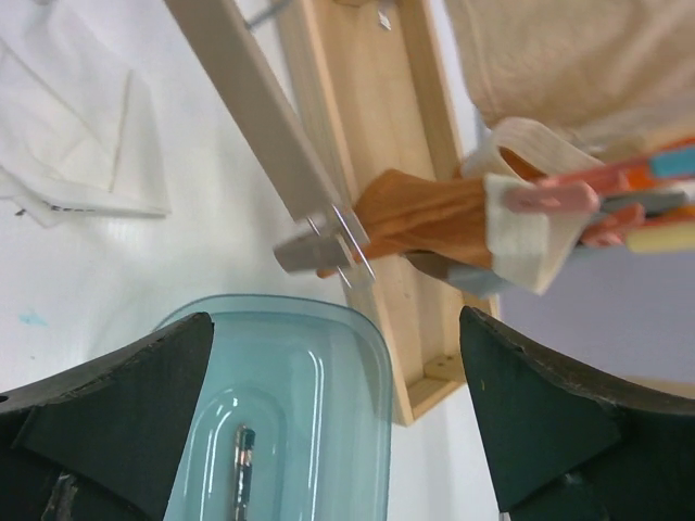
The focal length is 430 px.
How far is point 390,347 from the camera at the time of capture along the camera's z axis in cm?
50.1

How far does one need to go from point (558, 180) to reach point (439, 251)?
11.7 centimetres

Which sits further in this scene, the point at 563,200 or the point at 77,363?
the point at 77,363

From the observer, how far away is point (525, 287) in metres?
0.307

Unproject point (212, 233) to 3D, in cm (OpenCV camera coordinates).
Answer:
(-13.9, -3.0, 43.2)

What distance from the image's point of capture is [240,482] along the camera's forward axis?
1.381 ft

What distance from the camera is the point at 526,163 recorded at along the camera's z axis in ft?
1.059

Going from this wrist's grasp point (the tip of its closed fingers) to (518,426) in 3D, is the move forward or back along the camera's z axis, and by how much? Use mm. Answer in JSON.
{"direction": "back", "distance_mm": 53}

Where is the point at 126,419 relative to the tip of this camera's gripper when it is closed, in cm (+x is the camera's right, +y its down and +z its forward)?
(-4.4, 1.5, -5.6)

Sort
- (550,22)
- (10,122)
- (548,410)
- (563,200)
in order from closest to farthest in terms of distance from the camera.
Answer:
1. (548,410)
2. (563,200)
3. (550,22)
4. (10,122)

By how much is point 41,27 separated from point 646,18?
1.438ft

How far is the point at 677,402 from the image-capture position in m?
0.067

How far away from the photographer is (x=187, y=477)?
0.396 m

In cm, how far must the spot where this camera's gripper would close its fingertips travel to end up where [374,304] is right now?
35.0

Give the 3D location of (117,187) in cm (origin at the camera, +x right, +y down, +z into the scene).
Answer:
(-20.4, -6.7, 37.4)

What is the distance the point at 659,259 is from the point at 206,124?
60.3cm

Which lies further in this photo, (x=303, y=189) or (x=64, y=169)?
(x=64, y=169)

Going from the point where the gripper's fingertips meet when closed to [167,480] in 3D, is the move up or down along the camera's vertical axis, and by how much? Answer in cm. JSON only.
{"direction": "down", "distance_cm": 3.8}

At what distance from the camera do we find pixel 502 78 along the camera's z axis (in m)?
0.321

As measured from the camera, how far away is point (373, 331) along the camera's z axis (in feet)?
1.424

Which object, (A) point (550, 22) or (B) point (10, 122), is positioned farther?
(B) point (10, 122)

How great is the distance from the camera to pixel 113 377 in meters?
0.089

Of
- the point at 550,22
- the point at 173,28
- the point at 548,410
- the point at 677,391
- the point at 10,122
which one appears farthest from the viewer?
the point at 173,28

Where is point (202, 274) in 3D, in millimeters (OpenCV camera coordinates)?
(-145, 10, 423)

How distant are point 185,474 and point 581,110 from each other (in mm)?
469

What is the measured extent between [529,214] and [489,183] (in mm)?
28

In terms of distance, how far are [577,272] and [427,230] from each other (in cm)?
46.9
